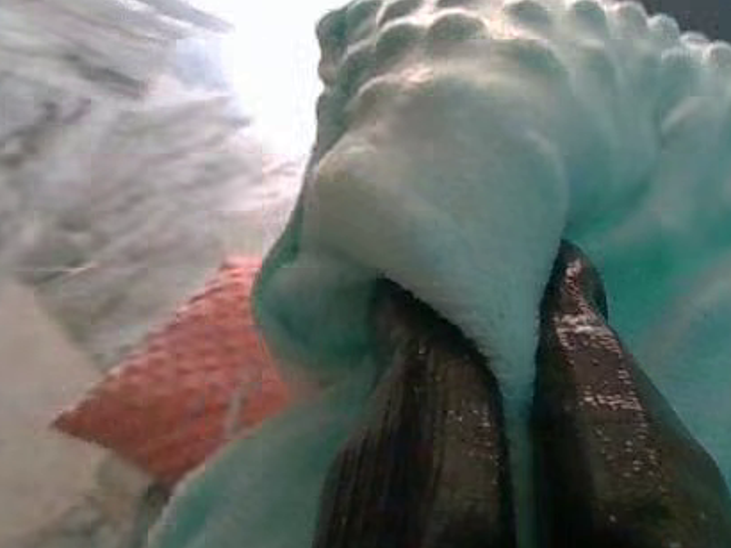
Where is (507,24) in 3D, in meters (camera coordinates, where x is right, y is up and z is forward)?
(0.024, 0.043, 0.120)

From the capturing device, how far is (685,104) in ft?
0.420

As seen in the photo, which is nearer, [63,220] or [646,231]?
[646,231]

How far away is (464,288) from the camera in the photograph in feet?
0.242

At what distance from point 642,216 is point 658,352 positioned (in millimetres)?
23

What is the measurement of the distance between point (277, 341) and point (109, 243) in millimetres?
1137

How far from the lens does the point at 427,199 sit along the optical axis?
80 mm

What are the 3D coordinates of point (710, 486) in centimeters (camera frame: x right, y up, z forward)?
(3.0, -1.8, 6.0)

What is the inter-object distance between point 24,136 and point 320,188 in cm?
133.6

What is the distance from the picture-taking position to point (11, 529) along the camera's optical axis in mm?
884

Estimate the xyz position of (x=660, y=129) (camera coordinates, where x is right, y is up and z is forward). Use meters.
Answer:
(0.053, 0.026, 0.124)

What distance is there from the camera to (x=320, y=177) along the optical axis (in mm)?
92

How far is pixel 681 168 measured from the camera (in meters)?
0.119

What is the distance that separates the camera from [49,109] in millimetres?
1344

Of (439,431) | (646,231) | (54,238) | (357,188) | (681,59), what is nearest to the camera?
(439,431)

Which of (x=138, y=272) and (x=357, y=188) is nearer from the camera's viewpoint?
(x=357, y=188)

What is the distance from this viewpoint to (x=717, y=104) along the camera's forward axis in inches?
5.08

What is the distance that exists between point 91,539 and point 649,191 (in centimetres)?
91.7

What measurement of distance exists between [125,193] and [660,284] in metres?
1.246

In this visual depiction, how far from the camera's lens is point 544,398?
0.070 metres

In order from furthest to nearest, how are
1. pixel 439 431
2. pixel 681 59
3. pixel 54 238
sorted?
pixel 54 238 > pixel 681 59 > pixel 439 431

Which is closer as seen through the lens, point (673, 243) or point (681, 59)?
point (673, 243)

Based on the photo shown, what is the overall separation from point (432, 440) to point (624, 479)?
16 millimetres
